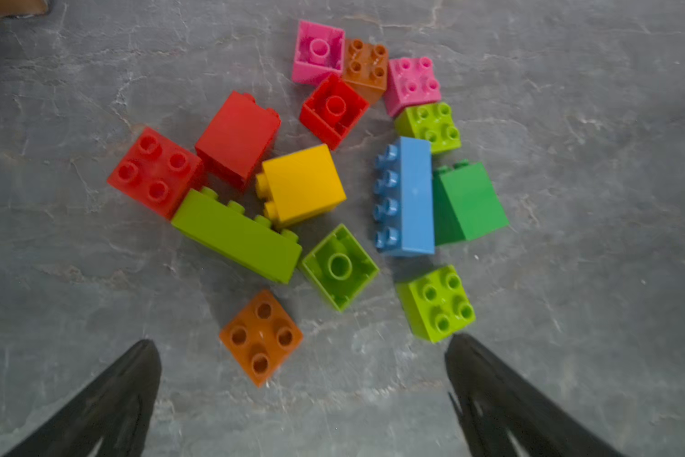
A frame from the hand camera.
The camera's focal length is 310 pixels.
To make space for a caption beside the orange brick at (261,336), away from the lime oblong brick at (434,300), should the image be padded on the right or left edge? Left
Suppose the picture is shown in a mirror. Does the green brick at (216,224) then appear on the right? Yes
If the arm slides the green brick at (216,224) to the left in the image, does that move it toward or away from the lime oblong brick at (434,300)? Away from
